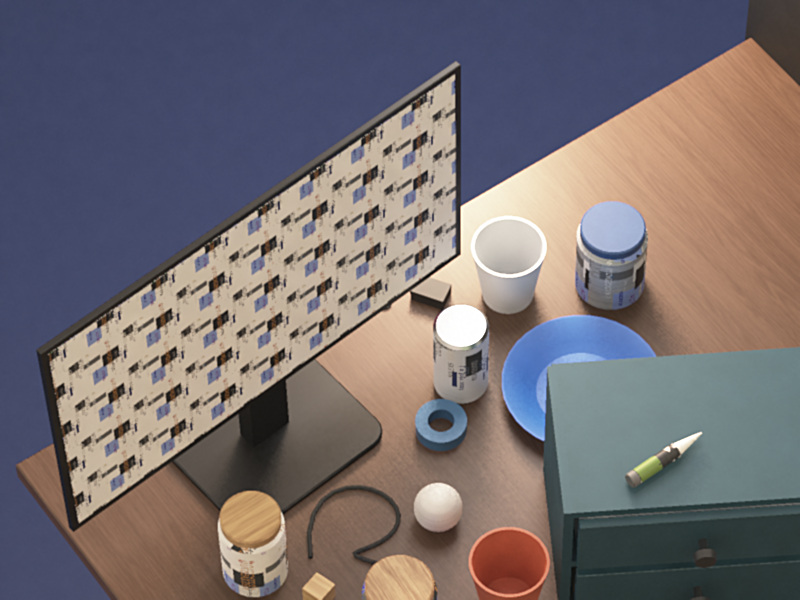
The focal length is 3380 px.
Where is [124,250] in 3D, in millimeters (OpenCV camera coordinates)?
(-429, -77, 5257)

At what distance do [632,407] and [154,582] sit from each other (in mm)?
599

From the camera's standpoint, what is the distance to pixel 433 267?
400.4 cm

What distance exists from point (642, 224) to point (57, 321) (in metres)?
1.40

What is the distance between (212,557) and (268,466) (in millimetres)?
134

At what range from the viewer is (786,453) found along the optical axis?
3.74 metres

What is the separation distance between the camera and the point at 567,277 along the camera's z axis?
13.638 ft

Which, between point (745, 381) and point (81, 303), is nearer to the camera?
point (745, 381)

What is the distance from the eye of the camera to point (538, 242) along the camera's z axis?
4.09m

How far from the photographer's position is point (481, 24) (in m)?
5.51

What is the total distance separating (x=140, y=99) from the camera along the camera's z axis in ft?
17.81

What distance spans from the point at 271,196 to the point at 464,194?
1.69 meters

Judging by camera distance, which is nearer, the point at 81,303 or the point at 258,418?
the point at 258,418

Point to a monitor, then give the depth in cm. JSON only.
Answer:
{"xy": [260, 323], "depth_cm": 380.3}

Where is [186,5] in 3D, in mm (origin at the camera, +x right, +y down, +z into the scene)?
(-350, -483, 5538)

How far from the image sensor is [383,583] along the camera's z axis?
377.2cm

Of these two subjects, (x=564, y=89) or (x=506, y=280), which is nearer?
(x=506, y=280)

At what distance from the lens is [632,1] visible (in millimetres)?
5529

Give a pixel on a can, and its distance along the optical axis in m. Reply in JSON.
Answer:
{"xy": [460, 353], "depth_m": 3.960}
